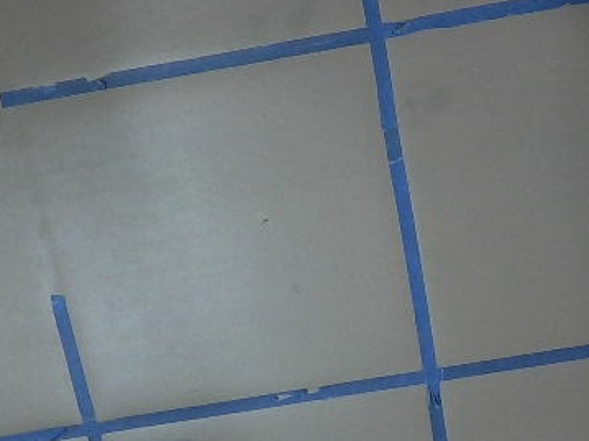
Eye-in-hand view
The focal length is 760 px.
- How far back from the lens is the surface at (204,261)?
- 52.7 centimeters.
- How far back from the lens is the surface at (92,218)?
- 52.8 centimeters.
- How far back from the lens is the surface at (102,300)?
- 54.2 centimeters.
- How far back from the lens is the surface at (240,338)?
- 53.9 centimeters.
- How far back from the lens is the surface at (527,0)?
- 46.2 centimeters.
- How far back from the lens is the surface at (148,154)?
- 51.2 centimeters.
